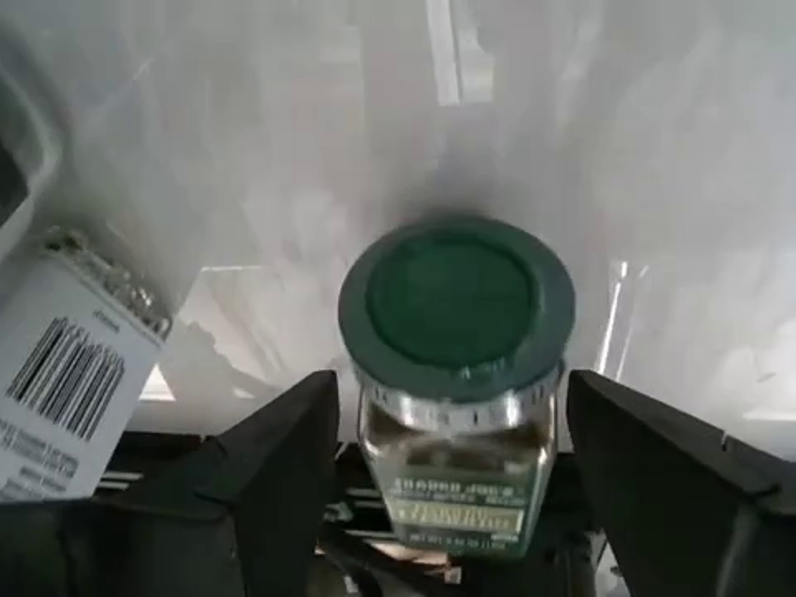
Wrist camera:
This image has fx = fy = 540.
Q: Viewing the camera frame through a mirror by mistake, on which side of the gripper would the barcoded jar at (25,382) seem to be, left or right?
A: right
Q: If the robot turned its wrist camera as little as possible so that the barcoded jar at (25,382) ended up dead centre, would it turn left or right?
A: left
